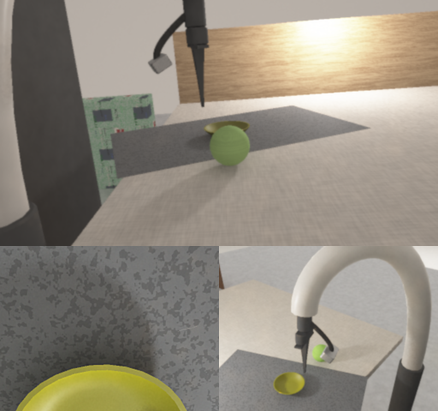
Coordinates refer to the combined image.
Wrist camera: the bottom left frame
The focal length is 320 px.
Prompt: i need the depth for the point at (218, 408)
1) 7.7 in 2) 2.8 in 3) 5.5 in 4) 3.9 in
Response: 1

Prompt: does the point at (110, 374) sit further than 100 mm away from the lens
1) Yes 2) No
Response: 1

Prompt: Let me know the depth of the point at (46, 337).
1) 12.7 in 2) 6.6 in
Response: 2

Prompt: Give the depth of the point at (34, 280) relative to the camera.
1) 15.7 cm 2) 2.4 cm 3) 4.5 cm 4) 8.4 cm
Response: 1

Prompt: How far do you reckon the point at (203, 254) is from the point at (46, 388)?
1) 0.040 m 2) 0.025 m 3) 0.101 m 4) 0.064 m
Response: 3

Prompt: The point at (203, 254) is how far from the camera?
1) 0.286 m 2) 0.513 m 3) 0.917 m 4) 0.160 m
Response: 4

